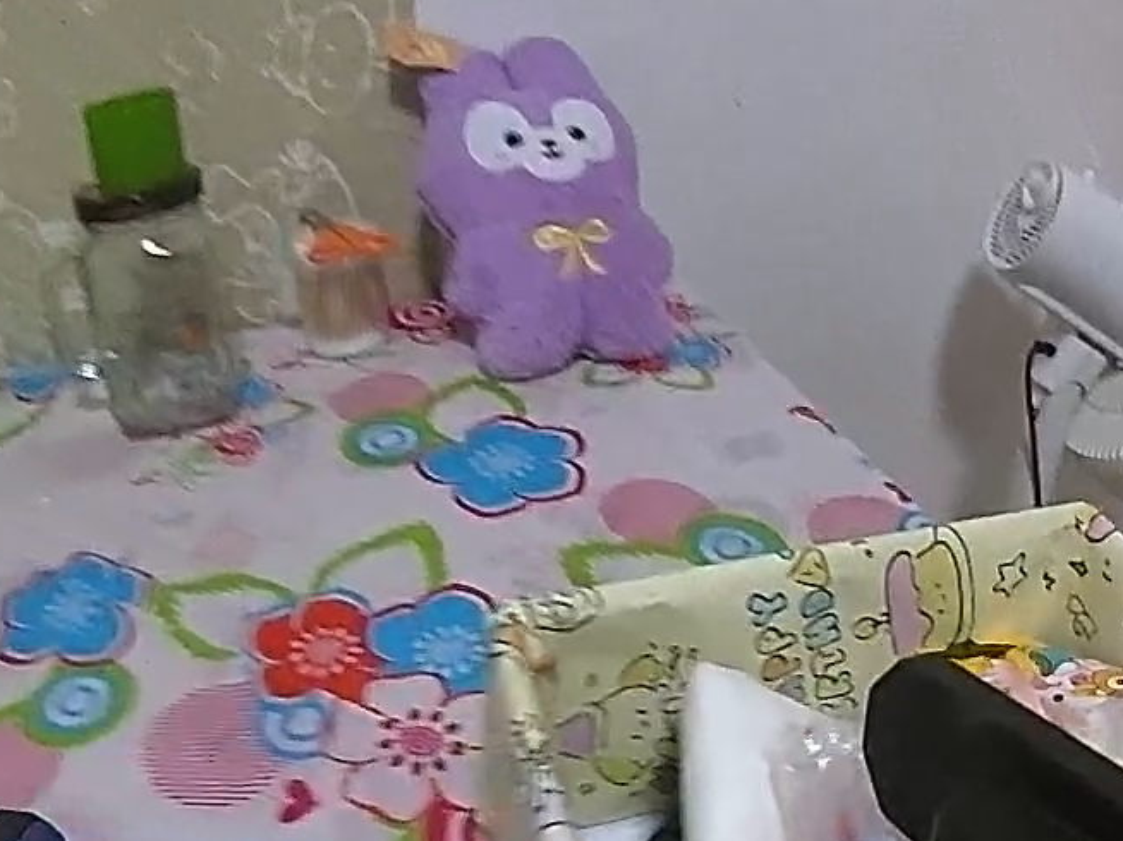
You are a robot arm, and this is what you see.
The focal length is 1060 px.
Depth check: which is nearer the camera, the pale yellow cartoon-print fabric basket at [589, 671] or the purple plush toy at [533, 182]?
the pale yellow cartoon-print fabric basket

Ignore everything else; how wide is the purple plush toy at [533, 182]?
0.115 meters

